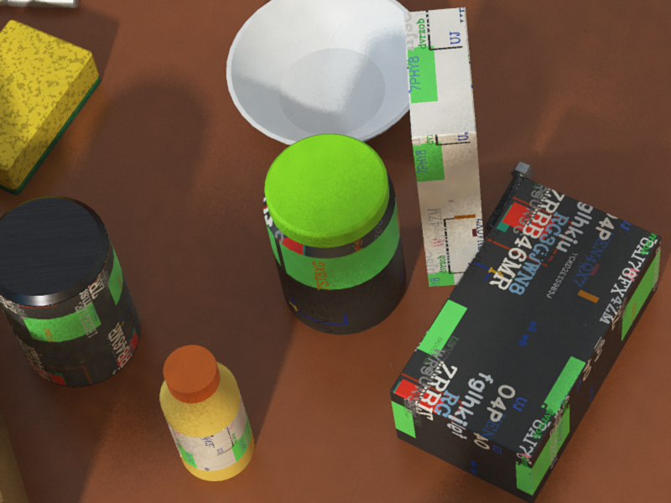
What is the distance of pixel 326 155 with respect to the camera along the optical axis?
3.729ft

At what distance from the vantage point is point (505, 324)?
113.0cm

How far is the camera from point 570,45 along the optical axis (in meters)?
1.304

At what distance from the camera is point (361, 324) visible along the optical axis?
119.4 centimetres

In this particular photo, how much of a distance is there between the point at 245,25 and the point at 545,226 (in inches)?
10.39

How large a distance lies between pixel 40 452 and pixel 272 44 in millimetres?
316

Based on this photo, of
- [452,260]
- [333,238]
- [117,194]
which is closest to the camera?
[333,238]

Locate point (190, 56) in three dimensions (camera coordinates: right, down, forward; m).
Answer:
(-0.098, -0.132, 1.331)

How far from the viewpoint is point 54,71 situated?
129.4 centimetres

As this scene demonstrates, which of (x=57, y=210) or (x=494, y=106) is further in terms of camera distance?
(x=494, y=106)

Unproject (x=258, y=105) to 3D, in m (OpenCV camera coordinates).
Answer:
(-0.050, -0.095, 1.286)

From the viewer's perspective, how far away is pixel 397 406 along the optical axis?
1.128m

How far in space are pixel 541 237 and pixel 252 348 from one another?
19.3cm

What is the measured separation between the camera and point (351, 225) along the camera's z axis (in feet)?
3.644

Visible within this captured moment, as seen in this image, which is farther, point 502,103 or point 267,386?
point 502,103

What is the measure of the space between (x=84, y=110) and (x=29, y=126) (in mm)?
55

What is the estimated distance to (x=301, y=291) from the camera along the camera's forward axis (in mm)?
1170

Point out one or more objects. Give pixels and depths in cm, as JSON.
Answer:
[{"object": "jar", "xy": [335, 233], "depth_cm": 111.0}]
